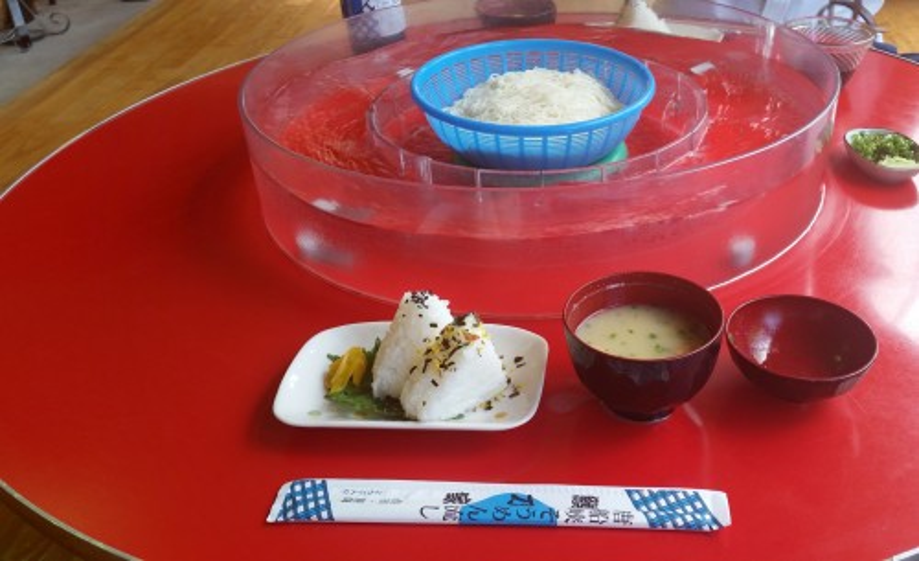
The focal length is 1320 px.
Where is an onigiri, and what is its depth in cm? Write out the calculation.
Location: (454, 374)
Opposite edges: (412, 418), (489, 337)
Apparent size = sqrt((489 - 412)^2 + (418 - 337)^2) = 112 px
Physical size: about 6.7 cm
Distance from the camera = focal length * physical size / apparent size = 1320 * 6.7 / 112 = 79.0 cm
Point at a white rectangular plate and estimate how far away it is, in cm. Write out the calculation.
Location: (337, 341)
Opposite edges: (278, 389), (543, 381)
Apparent size = sqrt((543 - 278)^2 + (389 - 381)^2) = 265 px
Physical size: about 16.5 cm
Distance from the camera = focal length * physical size / apparent size = 1320 * 16.5 / 265 = 82.2 cm
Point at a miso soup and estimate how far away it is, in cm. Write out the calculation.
Location: (642, 332)
Opposite edges: (578, 328), (710, 335)
Apparent size = sqrt((710 - 578)^2 + (335 - 328)^2) = 132 px
Physical size: about 8.1 cm
Distance from the camera = focal length * physical size / apparent size = 1320 * 8.1 / 132 = 81.0 cm
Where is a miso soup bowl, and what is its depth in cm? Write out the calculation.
Location: (644, 374)
Opposite edges: (570, 297), (704, 383)
Apparent size = sqrt((704 - 570)^2 + (383 - 297)^2) = 159 px
Physical size: about 9.3 cm
Distance from the camera = focal length * physical size / apparent size = 1320 * 9.3 / 159 = 77.2 cm
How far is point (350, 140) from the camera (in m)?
1.121
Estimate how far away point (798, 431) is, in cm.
78.7
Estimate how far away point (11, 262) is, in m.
1.015
